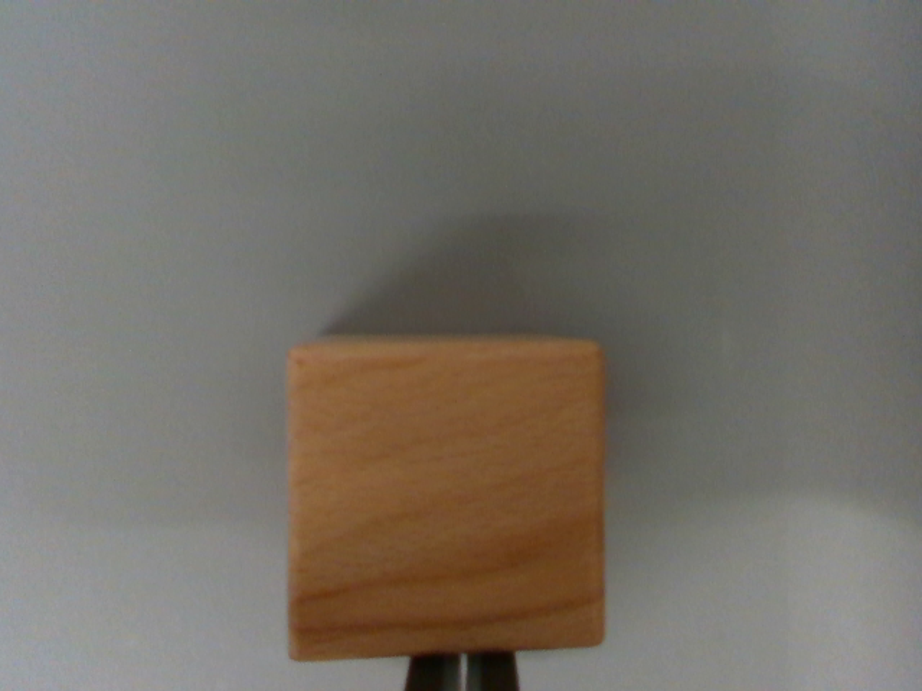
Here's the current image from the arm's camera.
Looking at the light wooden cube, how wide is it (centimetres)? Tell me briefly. About 4.1 cm.
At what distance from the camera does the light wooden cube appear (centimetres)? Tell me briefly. 11.5 cm from the camera.
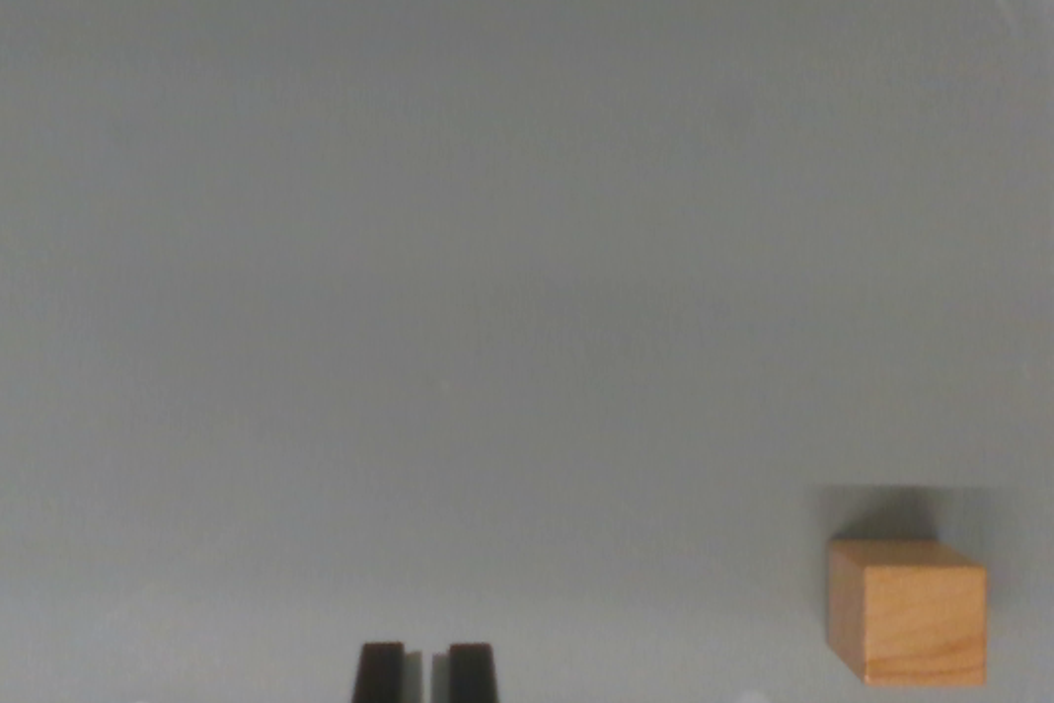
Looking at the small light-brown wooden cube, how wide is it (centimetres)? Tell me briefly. About 5.7 cm.
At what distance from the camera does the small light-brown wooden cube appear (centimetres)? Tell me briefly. 43.8 cm from the camera.
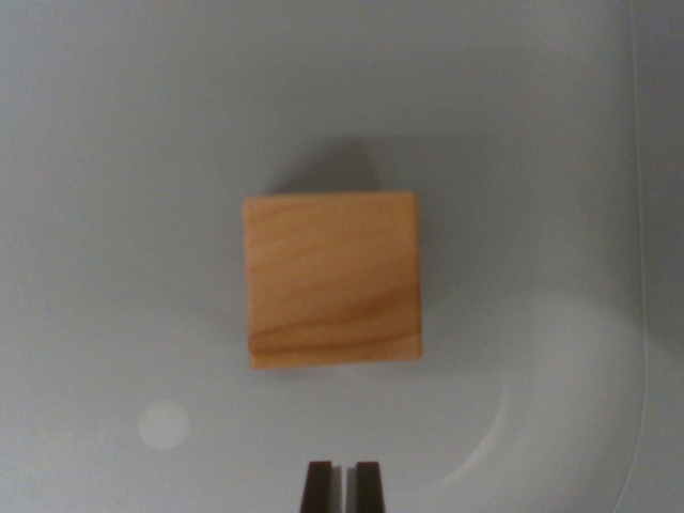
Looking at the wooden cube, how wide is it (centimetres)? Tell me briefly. About 4.4 cm.
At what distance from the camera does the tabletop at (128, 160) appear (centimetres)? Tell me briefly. 19.8 cm from the camera.
